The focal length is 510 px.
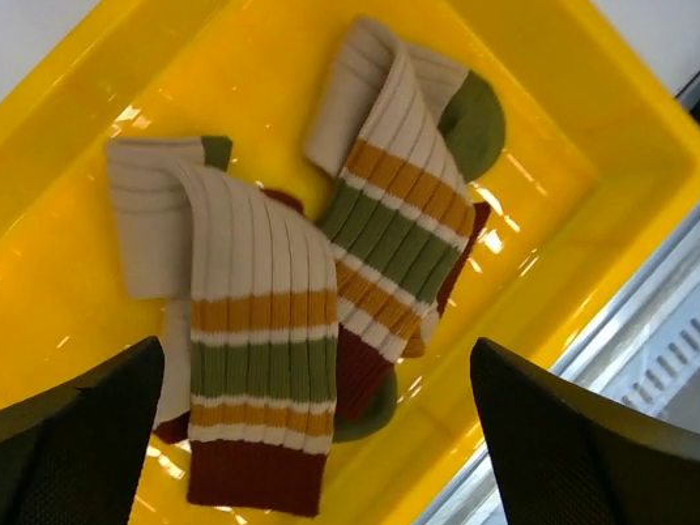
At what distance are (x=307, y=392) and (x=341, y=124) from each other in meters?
0.13

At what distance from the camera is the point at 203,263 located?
0.21 meters

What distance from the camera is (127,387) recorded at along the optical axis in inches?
4.40

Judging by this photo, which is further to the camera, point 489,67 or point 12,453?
point 489,67

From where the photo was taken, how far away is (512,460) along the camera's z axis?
115 mm

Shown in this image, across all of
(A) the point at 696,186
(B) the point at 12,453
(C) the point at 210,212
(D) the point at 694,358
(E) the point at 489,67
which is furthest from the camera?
(D) the point at 694,358

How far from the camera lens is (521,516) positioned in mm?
109

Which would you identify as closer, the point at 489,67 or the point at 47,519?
the point at 47,519

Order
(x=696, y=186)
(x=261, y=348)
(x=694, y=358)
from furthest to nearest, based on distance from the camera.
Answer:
(x=694, y=358), (x=696, y=186), (x=261, y=348)

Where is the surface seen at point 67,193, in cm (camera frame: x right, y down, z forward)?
(-14.0, -3.4, 24.9)

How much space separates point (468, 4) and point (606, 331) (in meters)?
0.20

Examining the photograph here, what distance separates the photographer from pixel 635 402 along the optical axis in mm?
314

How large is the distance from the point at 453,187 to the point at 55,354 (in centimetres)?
21.5

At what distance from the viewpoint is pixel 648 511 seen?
6.7 centimetres

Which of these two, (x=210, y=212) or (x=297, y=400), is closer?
(x=210, y=212)

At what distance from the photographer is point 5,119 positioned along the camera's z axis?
0.622 feet

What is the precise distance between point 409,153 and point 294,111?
0.236 feet

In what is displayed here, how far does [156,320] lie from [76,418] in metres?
0.18

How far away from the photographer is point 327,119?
0.25m

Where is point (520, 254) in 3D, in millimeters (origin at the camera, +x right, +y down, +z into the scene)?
(96, -5, 295)

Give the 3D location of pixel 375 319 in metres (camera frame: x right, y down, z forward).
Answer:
(0.012, 0.028, 0.251)

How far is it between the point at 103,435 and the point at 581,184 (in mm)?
282

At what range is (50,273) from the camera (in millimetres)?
249
